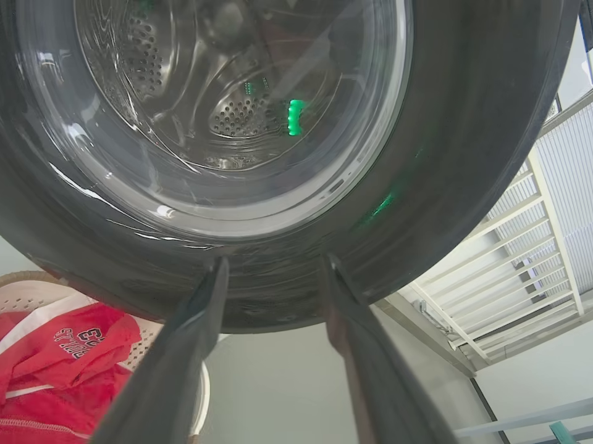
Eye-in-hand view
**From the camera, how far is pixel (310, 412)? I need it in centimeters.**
77.7 centimeters

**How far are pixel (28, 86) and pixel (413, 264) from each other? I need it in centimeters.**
36.1 centimeters

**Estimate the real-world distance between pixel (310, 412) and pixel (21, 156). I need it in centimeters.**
81.0 centimeters

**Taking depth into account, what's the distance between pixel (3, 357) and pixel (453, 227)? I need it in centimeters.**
46.5 centimeters

